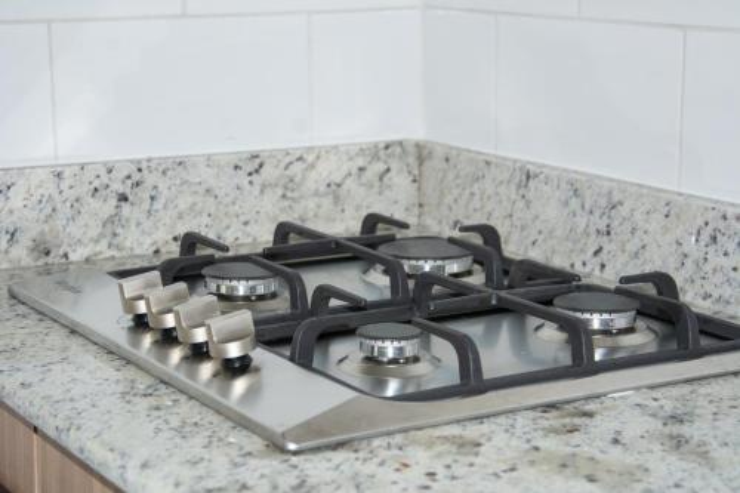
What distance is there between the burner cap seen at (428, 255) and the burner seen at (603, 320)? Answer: 0.28 m.
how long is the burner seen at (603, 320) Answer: 0.10 m.
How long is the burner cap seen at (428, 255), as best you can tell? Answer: 0.09 m.
